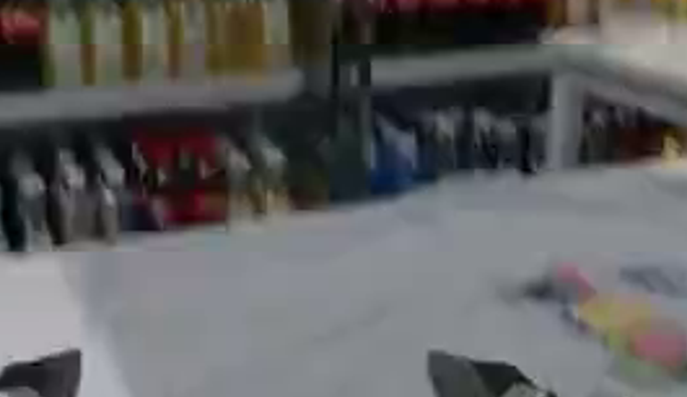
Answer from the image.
Depth-wise, of point 397,1 and point 607,138, the nearer is point 397,1.
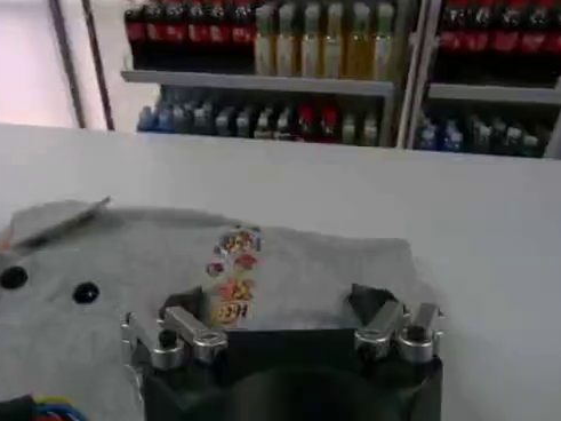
Depth-wise, of point 502,307 and point 98,187, the nearer is point 502,307.
